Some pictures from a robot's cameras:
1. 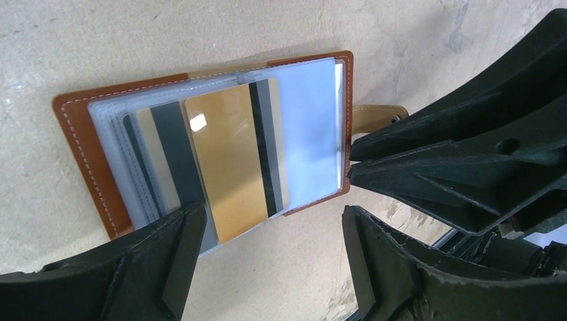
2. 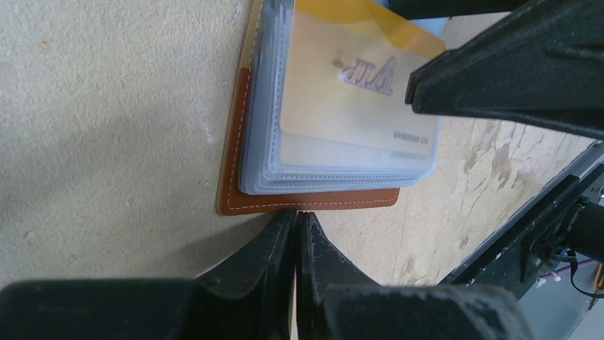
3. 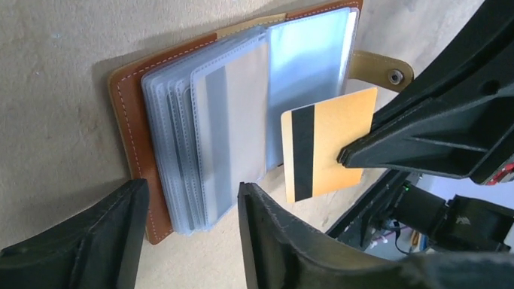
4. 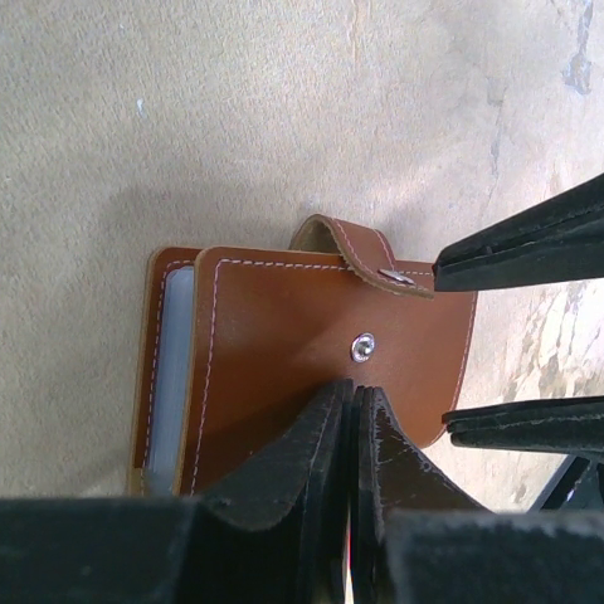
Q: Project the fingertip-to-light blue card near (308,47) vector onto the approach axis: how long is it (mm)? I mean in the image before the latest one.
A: about 76 mm
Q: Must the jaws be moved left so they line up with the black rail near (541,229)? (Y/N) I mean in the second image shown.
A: N
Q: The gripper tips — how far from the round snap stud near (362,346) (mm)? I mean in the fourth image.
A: about 14 mm
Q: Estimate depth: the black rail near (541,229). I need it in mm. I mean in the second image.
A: about 357 mm
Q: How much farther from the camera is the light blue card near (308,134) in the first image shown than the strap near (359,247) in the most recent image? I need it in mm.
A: 31 mm
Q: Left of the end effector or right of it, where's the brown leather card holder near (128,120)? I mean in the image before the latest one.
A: left
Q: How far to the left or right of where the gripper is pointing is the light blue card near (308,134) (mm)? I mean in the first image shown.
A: 21 mm right
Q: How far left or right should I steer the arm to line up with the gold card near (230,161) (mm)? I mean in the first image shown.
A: 23 mm left
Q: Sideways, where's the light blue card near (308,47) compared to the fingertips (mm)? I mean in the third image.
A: 64 mm right
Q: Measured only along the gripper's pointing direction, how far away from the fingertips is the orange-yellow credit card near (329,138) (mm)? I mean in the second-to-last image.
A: about 45 mm
